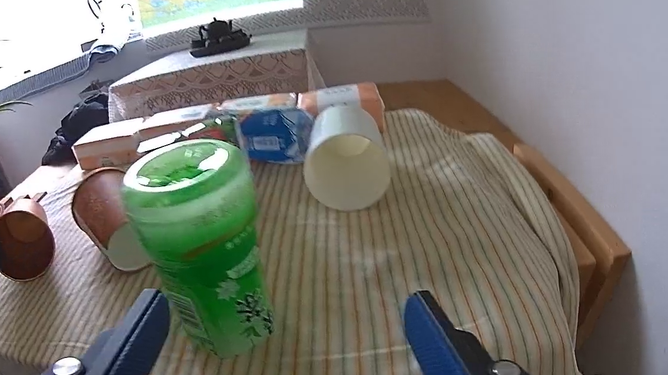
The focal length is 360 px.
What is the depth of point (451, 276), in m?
0.227
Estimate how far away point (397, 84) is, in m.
1.737
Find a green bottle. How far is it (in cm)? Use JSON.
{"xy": [190, 204], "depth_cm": 15.4}
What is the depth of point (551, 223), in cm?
27.2
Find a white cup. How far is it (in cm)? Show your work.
Position in the image: (347, 174)
Edges: (305, 158), (387, 158)
Apparent size = 387 - 305 = 82 px
True size ≈ 6.9 cm
Distance = focal length * true size / apparent size = 360 * 6.9 / 82 = 30.3 cm
